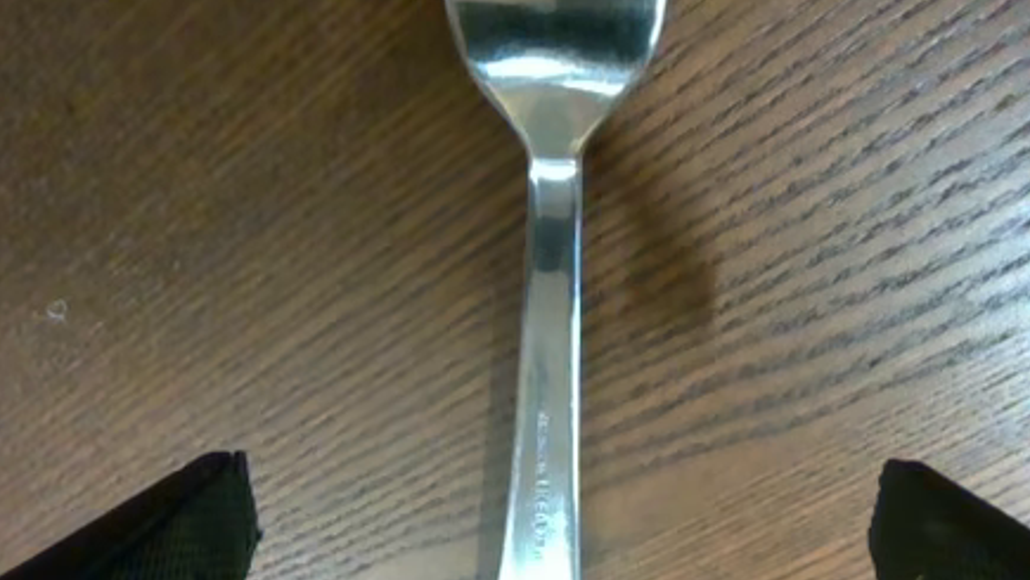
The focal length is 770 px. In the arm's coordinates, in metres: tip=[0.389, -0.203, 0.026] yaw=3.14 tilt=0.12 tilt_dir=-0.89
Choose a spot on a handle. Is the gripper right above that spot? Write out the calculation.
Handle: pixel (550, 337)
Where the gripper would land: (569, 380)
Gap right in the picture ≈ -0.003 m
Gap up in the picture ≈ 0.007 m
Picture right, in the arm's axes = (cos(yaw), sin(yaw)) = (cos(3.14), sin(3.14)) = (-1.000, 0.002)
Picture up, in the arm's axes = (-sin(yaw), cos(yaw)) = (-0.002, -1.000)
Move = gap right * picture right + gap up * picture up = -0.003 * (-1.000, 0.002) + 0.007 * (-0.002, -1.000) = (0.003, -0.007) m
Target = tip + move = (0.389, -0.203) + (0.003, -0.007) = (0.392, -0.210) m
Length of the move = sqrt(0.003^2 + (-0.007)^2) = 0.008 m
Lined up (within 0.02 m)? 0.008 < 0.02, so yes
